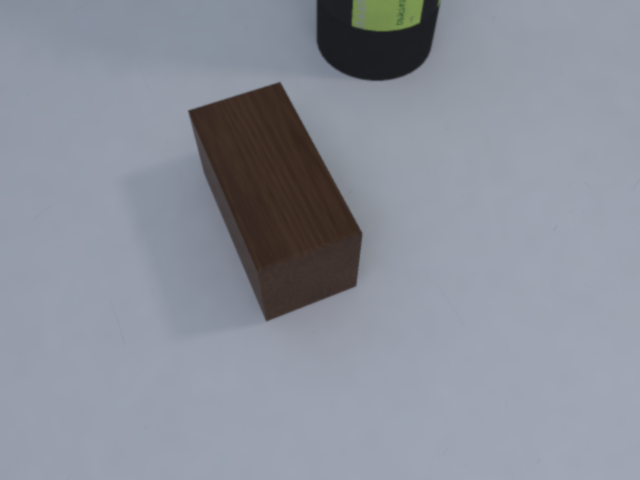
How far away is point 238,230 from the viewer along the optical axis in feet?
0.938

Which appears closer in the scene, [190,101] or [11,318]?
[11,318]

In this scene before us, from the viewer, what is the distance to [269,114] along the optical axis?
12.36 inches

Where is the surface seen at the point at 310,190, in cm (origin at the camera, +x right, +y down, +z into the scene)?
(-0.4, -2.3, 29.1)

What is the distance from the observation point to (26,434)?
11.39 inches

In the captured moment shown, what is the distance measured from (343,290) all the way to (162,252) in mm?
98

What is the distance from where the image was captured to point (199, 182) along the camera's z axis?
361 mm

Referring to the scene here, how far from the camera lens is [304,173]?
0.296 m

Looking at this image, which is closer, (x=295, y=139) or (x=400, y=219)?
(x=295, y=139)

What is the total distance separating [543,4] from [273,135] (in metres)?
0.246

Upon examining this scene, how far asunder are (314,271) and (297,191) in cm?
3.7

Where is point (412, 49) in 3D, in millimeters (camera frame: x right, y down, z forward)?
(56, -115, 386)

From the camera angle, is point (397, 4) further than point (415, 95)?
No

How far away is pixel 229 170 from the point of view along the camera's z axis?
29.7 cm

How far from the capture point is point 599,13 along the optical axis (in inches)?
17.06

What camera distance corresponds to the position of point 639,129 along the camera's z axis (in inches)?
15.03

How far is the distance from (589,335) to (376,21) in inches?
8.02
